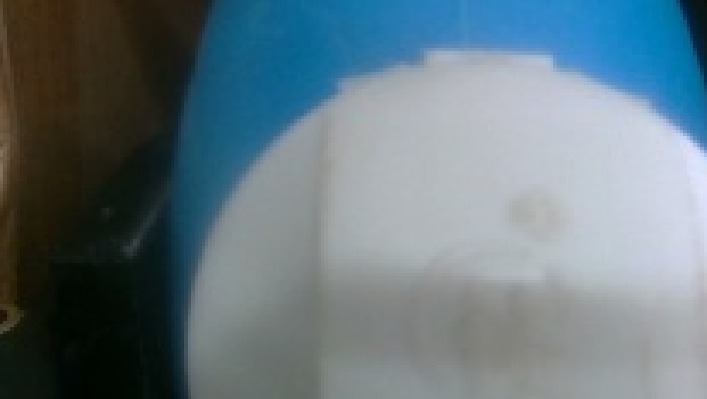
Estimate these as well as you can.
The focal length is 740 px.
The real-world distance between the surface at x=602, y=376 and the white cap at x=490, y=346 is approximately 0.9 centimeters.
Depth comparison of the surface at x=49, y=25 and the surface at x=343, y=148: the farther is the surface at x=49, y=25.
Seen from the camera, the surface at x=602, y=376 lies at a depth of 5.5 centimeters.
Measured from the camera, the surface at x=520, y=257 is 5.5 centimeters away.
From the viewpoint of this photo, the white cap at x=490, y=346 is 5.5 centimeters away.
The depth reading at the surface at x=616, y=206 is 5.8 centimeters.
